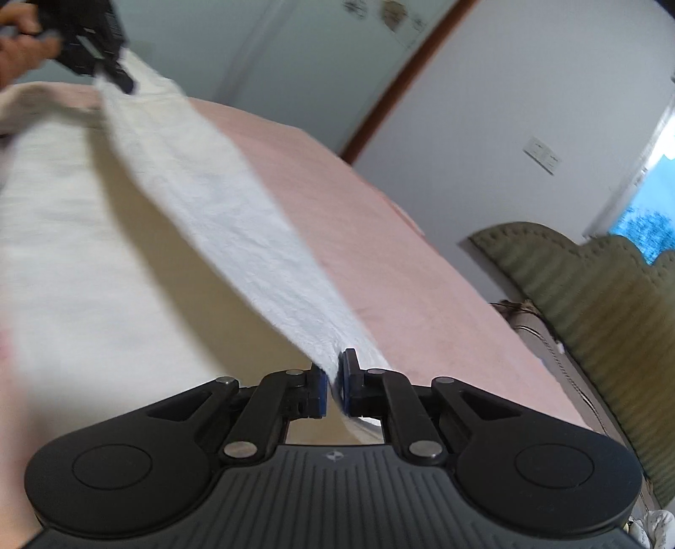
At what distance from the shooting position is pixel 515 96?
3.647ft

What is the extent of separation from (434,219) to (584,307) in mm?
841

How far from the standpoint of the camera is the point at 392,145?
1493 mm

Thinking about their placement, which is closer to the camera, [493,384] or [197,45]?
[493,384]

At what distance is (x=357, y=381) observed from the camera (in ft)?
0.34

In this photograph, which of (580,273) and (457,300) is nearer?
(457,300)

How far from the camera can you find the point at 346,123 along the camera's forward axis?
4.641ft

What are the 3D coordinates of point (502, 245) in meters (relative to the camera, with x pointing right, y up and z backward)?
(0.743, 0.176, -1.261)

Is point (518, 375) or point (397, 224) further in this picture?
point (397, 224)

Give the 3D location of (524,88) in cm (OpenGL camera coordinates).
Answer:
(88.9, 92.2, -107.6)

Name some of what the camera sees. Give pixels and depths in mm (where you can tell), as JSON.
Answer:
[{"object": "white pants", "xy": [220, 210]}, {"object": "pink bed", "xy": [379, 236], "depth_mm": 539}]

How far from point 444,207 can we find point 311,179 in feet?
3.45

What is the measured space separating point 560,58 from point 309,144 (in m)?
1.38

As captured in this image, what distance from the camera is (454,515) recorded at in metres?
0.04

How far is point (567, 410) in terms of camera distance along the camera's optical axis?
19.66 inches

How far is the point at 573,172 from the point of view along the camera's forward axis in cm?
105.2

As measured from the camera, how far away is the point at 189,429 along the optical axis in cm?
6.0

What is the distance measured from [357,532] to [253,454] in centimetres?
2.8
